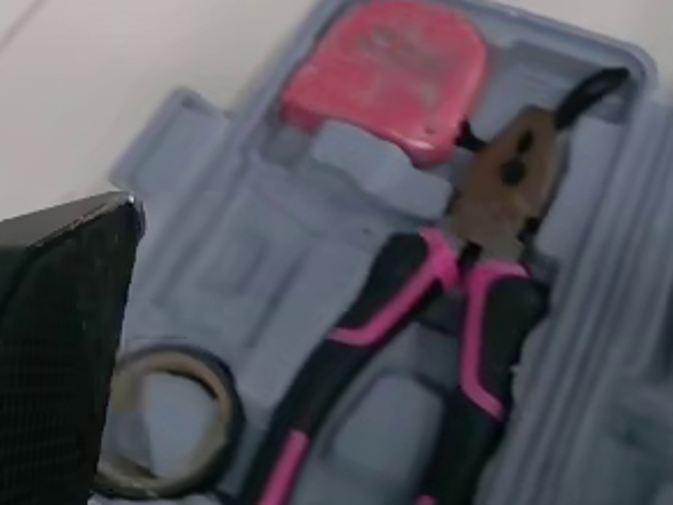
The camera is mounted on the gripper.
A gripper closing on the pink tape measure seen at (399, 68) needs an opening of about 5.8 cm.
